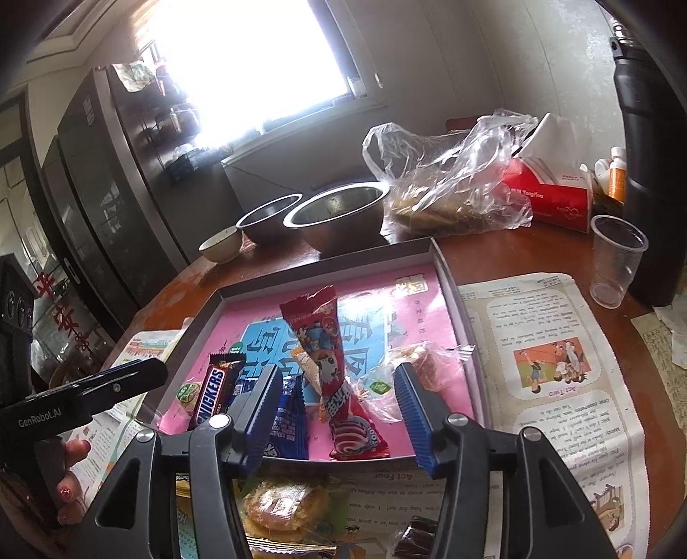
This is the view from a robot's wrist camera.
Input: The surface at [275, 244]: how much farther than the surface at [395, 185]? No need to be exact.
Output: approx. 182 mm
Input: Could you work out the distance between the surface at [489, 269] and the surface at [257, 360]? No need to be exact.
Output: approx. 270 mm
Input: the camera and the surface at [451, 156] more than 700 mm apart?
Output: no
Input: Is the surface at [489, 269] in front of the surface at [473, 375], as seen from the camera?
Output: no
Input: Need depth of the surface at [257, 360] from the camera. No need to be exact.
Output: approx. 254 mm
Input: Give me the depth of the surface at [549, 327]. No need to be exact.
Output: approx. 174 mm
Input: how far the surface at [275, 244] from the surface at [451, 156]
No need to be exact.
Output: approx. 392 mm
